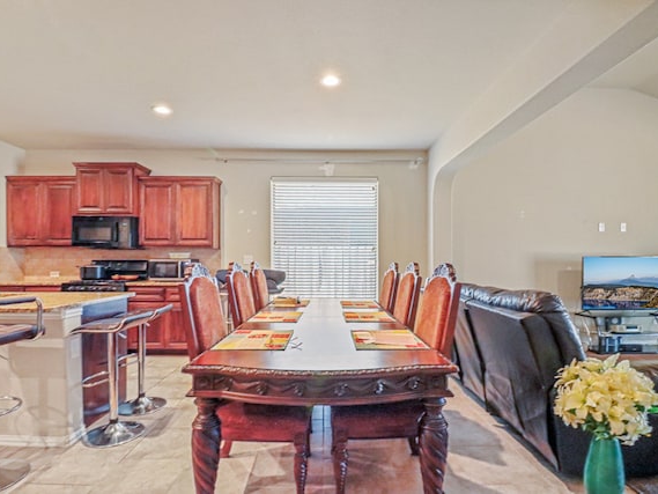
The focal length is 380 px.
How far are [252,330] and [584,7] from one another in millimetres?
2444

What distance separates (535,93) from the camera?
8.12 ft

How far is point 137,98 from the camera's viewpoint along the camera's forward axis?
3.39 m

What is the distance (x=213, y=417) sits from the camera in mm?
1550

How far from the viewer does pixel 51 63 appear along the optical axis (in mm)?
2728

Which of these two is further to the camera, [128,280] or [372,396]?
[128,280]

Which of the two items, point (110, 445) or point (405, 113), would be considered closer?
point (110, 445)

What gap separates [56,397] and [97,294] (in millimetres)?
795

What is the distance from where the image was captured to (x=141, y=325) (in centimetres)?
294

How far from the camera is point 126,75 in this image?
294 cm

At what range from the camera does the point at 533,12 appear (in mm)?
2182

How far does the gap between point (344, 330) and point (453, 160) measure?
2.63 meters

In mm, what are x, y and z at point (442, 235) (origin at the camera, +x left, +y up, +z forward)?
(-1413, 144, 4822)

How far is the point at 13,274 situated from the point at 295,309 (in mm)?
4148

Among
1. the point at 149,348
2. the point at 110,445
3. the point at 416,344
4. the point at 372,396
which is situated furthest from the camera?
the point at 149,348

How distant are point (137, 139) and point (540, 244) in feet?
17.4

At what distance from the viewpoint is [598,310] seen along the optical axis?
4948mm

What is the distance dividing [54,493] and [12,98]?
327 centimetres

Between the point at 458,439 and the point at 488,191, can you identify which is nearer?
the point at 458,439

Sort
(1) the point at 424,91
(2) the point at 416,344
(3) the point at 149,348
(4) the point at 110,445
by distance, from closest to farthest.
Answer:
(2) the point at 416,344, (4) the point at 110,445, (1) the point at 424,91, (3) the point at 149,348

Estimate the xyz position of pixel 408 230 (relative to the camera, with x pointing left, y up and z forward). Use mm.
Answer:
(-1076, 218, 5206)

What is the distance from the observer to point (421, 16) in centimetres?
223

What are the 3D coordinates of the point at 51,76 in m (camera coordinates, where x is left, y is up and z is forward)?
(2.16, 1.32, 2.94)
